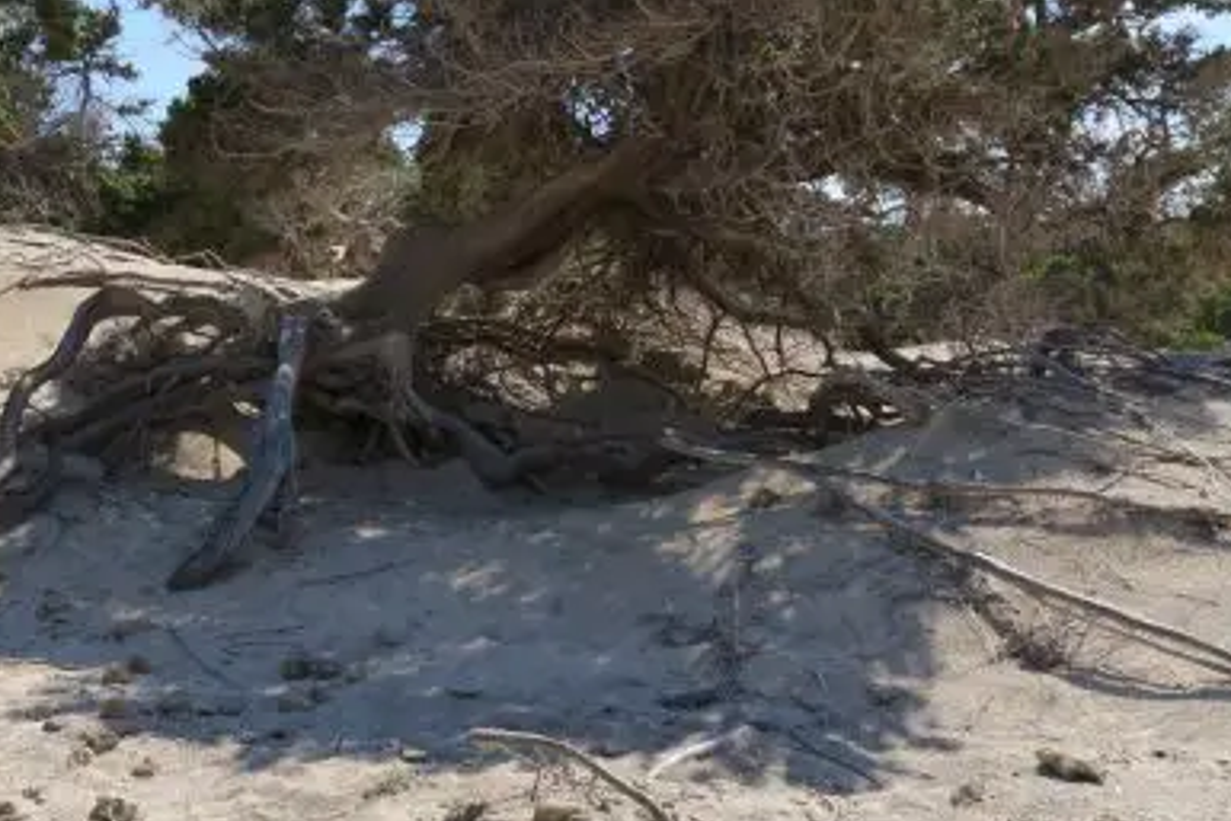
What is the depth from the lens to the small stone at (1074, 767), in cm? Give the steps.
Edges: (1035, 760), (1105, 775)
Actual size across the view ≈ 19.9 cm
Size in the image = √((1105 - 1035)² + (775 - 760)²) = 72 px
Focal length ≈ 1850 px
Distance from the camera = focal length · actual size / size in the image = 1850 · 19.9 / 72 = 511.3 cm
